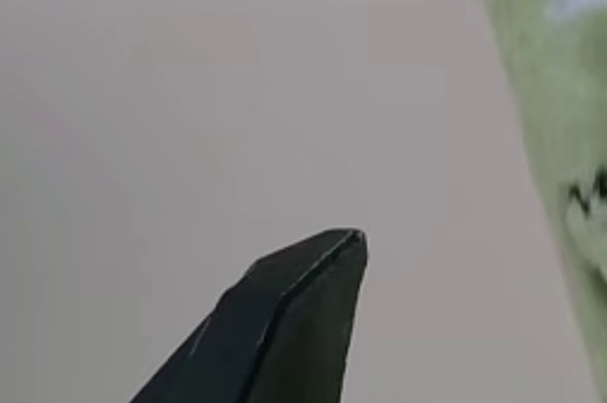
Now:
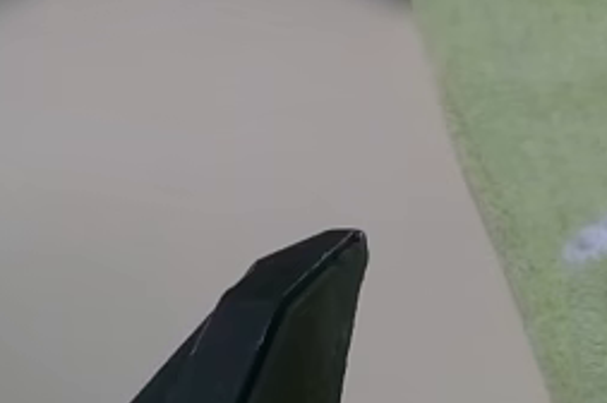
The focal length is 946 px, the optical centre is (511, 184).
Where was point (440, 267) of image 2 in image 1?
[432, 29]
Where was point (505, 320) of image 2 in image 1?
[489, 80]
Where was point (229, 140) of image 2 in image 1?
out of view
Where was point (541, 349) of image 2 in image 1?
[521, 108]
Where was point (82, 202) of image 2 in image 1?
out of view
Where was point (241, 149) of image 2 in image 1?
out of view
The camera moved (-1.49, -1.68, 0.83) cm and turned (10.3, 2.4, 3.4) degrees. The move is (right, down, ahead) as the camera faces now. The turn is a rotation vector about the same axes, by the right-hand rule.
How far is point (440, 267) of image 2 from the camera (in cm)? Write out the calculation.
Same point in image 1: (432, 29)
Lens distortion: small
Corrected for the turn = (432, 29) rotated by (-10.3, -2.4, -3.4) degrees = (389, 206)
Parallax in y = 206 − 267 = -61 px
Pixels from centre = 206 − 184 = 22 px
Depth = (focal length × move down − pixels from centre × move ahead) / parallax = (946 × (-1.68) − 22 × 0.83) / (-61) = (-1589.28 − 18.26) / (-61) = -1607.54 / (-61) = 26.4 cm
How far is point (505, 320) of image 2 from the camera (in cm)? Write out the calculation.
Same point in image 1: (489, 80)
Lens distortion: small
Corrected for the turn = (489, 80) rotated by (-10.3, -2.4, -3.4) degrees = (448, 253)
Parallax in y = 253 − 320 = -67 px
Pixels from centre = 253 − 184 = 69 px
Depth = (focal length × move down − pixels from centre × move ahead) / parallax = (946 × (-1.68) − 69 × 0.83) / (-67) = (-1589.28 − 57.27) / (-67) = -1646.55 / (-67) = 24.6 cm
